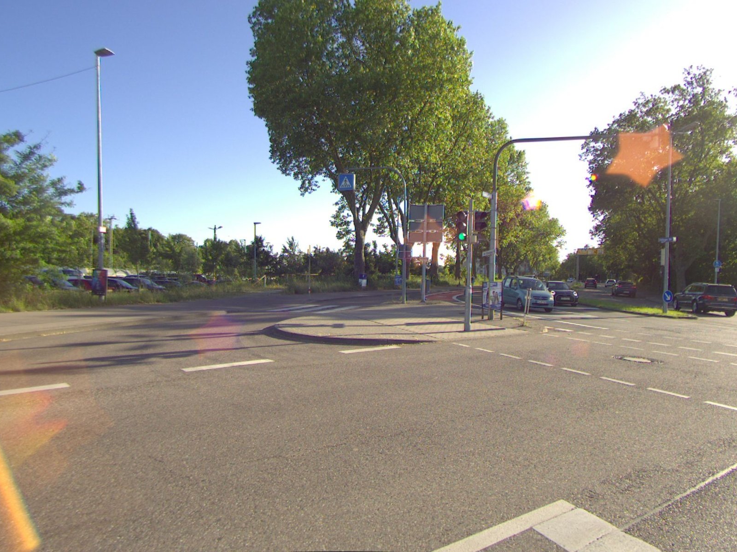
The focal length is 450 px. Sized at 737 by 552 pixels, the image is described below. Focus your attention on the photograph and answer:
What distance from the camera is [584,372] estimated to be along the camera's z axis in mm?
7338

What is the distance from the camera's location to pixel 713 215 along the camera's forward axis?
40.5m

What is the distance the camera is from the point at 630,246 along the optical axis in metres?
72.8

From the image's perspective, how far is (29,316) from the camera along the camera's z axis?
11.6 m

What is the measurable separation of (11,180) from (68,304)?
5871 mm

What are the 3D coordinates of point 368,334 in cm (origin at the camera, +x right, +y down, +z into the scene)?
(-1, 124, 993)

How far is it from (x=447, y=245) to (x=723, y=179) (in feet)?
103

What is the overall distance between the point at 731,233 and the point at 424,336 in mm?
48933

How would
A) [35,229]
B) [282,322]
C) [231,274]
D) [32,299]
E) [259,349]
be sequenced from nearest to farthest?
[259,349], [282,322], [32,299], [35,229], [231,274]

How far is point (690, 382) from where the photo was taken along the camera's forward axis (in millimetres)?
6961

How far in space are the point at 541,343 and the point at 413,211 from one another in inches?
533

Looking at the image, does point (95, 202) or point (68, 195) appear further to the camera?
point (68, 195)

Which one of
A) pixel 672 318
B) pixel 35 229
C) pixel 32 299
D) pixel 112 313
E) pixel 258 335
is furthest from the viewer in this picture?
pixel 672 318

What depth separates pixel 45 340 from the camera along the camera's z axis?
8.71 meters

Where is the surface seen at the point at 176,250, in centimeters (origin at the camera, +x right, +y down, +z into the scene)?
(-1542, -198, 3569)

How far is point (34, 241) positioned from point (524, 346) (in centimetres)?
1680

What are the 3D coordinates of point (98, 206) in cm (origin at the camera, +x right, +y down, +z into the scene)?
(-977, -243, 1593)

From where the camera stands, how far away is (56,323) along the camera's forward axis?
1063cm

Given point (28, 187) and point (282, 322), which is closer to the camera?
point (282, 322)

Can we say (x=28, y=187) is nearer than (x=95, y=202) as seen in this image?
No

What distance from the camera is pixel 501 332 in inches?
476

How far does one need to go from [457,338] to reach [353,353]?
3219 millimetres

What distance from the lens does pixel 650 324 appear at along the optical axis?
16.1 metres
